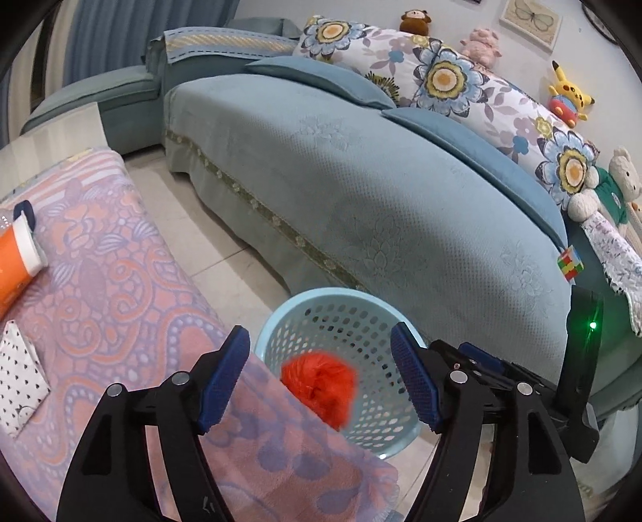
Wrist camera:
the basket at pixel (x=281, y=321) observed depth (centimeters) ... 33.5
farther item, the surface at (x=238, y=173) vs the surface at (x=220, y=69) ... surface at (x=220, y=69)
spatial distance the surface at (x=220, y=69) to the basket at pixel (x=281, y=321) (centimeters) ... 104.4
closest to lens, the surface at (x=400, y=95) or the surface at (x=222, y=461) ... surface at (x=222, y=461)
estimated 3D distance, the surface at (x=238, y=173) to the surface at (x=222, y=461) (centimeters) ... 60.0
